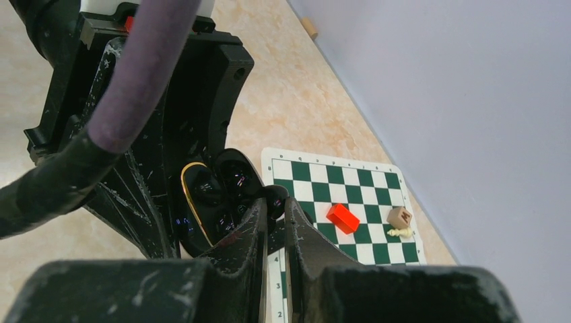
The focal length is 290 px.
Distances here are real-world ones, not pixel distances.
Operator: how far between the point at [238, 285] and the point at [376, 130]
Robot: Measured point to point, the point at [238, 285] and the point at [376, 130] are 26.5 inches apart.
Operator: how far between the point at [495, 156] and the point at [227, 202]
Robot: Measured point to point, the point at [495, 156] and the point at [227, 202] are 21.5 inches apart.
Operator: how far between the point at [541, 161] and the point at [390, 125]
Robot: Measured point to point, the point at [541, 161] and the point at [390, 125] are 10.6 inches apart.
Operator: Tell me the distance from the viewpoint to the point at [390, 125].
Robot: The photo places the point at [390, 125] at a depth of 25.7 inches.
